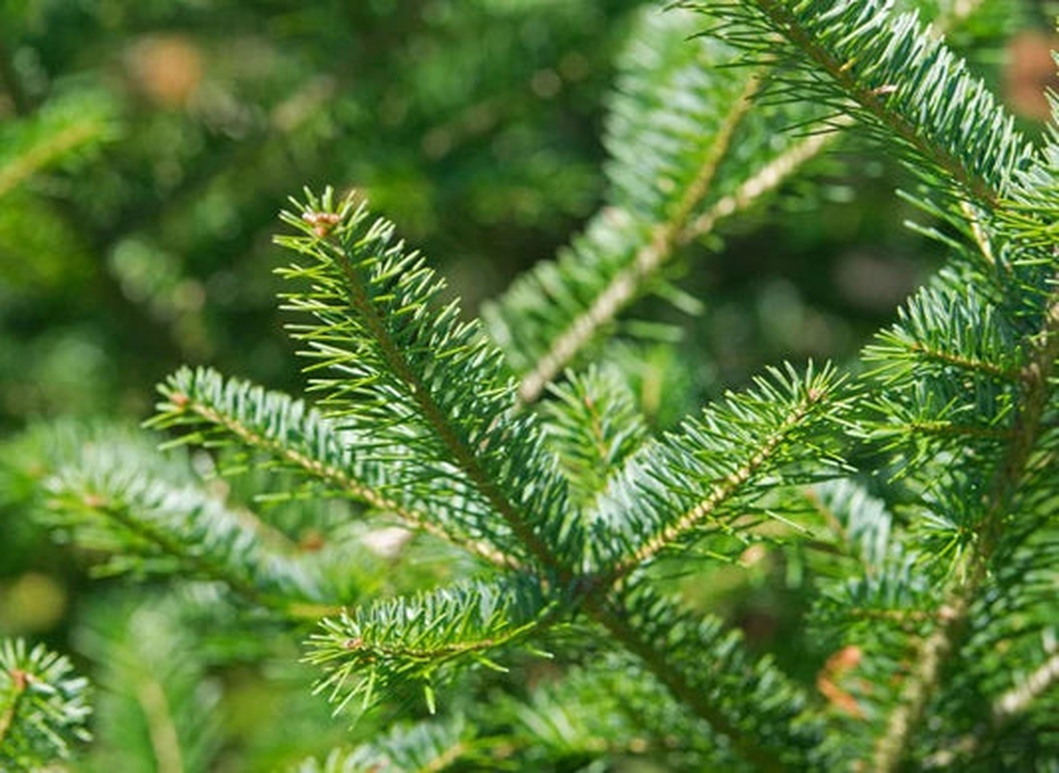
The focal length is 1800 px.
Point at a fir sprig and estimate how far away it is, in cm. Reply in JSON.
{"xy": [422, 378], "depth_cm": 48.5}
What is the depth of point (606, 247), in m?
0.72
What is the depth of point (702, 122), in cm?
67.8
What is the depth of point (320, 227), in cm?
45.5
